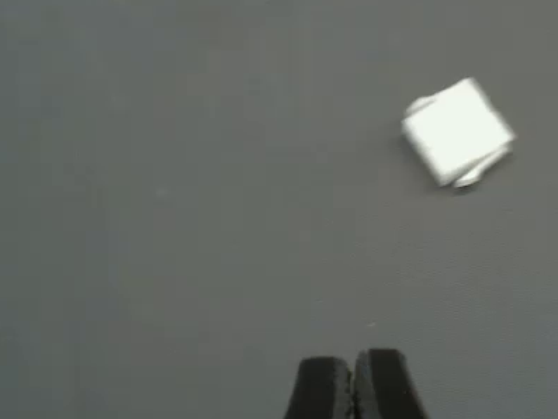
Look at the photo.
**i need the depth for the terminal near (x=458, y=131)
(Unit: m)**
About 0.253 meters

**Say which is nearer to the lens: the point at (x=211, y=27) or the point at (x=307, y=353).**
The point at (x=307, y=353)

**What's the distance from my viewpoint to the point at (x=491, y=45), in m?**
About 0.274 meters

